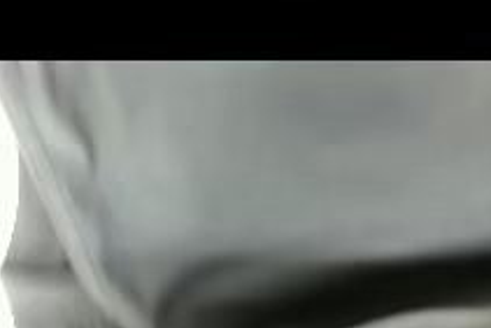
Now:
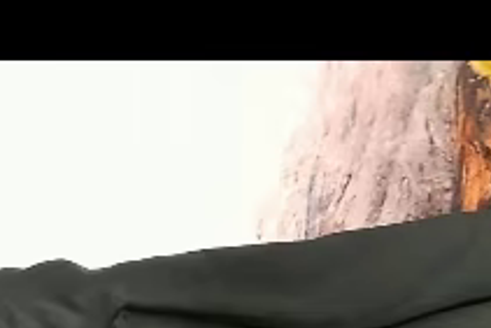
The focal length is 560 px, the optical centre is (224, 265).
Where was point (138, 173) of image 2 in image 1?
out of view
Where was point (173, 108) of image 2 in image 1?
out of view
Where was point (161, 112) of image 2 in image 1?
out of view
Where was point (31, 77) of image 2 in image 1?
out of view
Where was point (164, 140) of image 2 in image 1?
out of view
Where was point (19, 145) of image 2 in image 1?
out of view
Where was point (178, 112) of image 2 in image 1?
out of view
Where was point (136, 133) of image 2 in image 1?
out of view
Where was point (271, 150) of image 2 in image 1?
out of view
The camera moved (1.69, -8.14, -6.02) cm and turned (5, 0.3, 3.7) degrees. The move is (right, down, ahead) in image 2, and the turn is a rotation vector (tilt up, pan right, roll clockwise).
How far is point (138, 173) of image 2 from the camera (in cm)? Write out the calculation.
Match in image 1: out of view, so can't triangulate
Depth by eye ~ 31.1 cm
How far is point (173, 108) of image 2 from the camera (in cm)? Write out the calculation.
Match in image 1: out of view, so can't triangulate
Depth by eye ~ 31.2 cm
